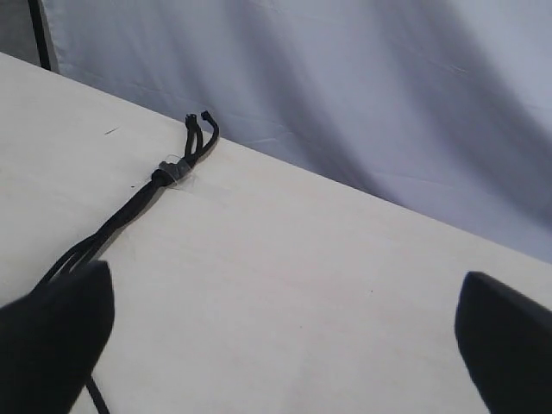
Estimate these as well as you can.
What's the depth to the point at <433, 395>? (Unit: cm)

approximately 38.3 cm

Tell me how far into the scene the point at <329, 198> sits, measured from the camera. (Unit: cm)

approximately 55.4 cm

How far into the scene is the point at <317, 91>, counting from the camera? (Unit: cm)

approximately 86.5 cm

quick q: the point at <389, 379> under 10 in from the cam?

no

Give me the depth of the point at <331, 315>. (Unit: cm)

approximately 42.5 cm

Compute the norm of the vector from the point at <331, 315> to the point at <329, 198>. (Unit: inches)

approximately 6.8 in

